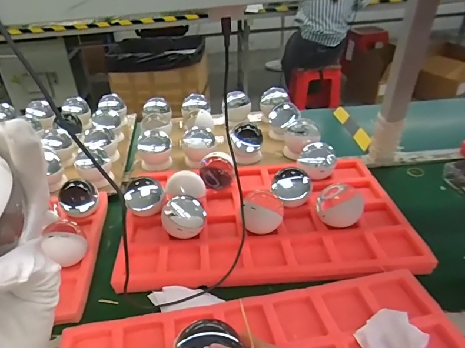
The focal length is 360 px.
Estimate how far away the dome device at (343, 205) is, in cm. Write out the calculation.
Edge pixels: (315, 206), (364, 206)
Physical size ≈ 8.6 cm
Size in pixels = 364 − 315 = 49 px
Distance from the camera = focal length × physical size ÷ size in pixels = 360 × 8.6 ÷ 49 = 63.2 cm
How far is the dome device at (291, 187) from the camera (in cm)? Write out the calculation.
Edge pixels: (270, 187), (312, 187)
Physical size ≈ 7.9 cm
Size in pixels = 312 − 270 = 42 px
Distance from the camera = focal length × physical size ÷ size in pixels = 360 × 7.9 ÷ 42 = 67.7 cm
